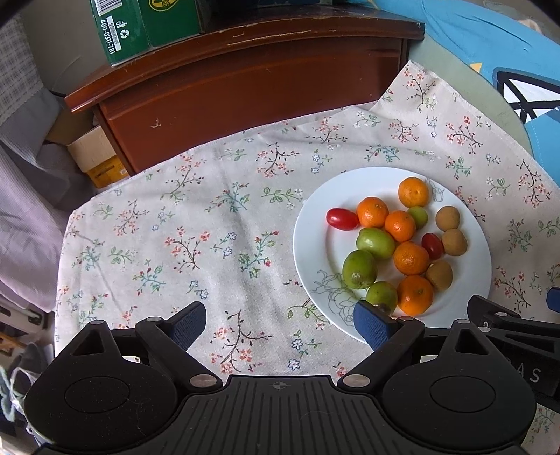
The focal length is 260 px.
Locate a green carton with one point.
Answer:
(139, 27)

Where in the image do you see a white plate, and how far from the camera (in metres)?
(315, 224), 0.252 metres

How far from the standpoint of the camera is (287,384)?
0.186ft

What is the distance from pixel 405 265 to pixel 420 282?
21mm

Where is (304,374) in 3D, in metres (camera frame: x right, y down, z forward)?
(0.019, 0.105, 0.187)

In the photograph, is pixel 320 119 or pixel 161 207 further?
pixel 320 119

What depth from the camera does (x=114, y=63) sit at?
0.657 ft

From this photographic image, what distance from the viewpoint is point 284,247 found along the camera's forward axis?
0.254 meters

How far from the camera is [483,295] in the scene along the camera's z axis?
0.609ft

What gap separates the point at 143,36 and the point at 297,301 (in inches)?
12.62

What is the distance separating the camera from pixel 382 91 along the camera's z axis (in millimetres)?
348

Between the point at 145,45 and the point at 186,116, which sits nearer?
the point at 145,45

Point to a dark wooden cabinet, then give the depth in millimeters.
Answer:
(244, 81), 284 millimeters

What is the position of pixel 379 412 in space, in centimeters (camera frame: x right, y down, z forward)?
(2.2, 3.7, 4.5)

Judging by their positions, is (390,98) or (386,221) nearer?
(386,221)

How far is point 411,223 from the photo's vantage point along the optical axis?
8.46 inches

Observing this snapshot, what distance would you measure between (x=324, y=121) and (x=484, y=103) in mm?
237

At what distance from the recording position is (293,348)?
0.663 ft

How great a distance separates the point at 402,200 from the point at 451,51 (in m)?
0.239

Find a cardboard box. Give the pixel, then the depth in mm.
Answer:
[94,154], 387 mm

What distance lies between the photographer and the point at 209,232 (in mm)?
271
